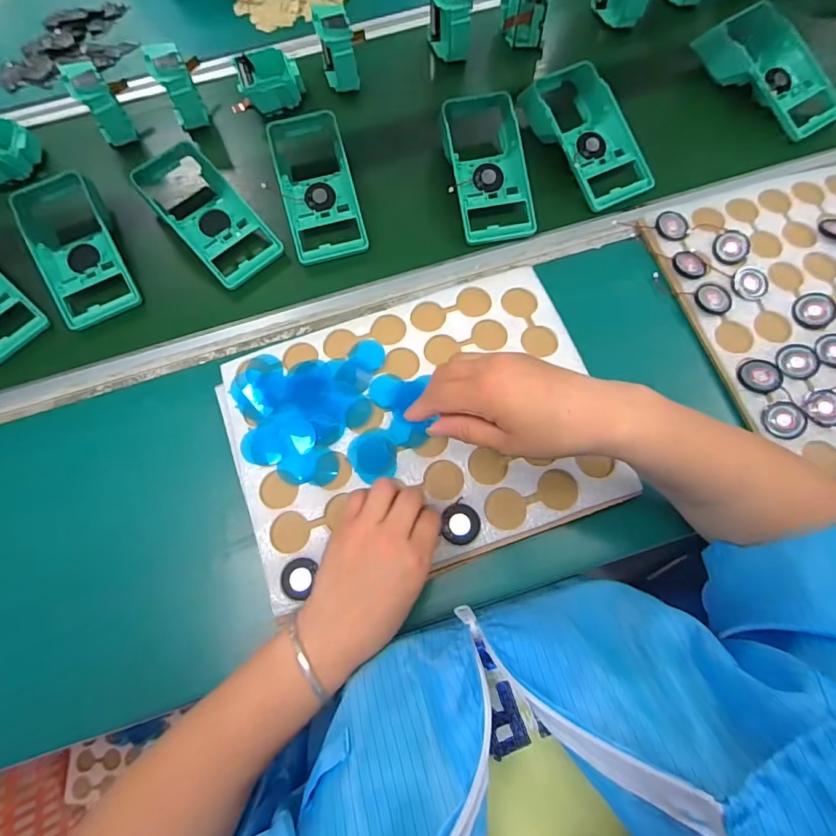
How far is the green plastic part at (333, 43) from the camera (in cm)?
59.3
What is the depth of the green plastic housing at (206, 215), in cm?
52.2
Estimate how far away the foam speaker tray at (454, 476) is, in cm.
41.8
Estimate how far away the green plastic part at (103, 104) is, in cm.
57.3
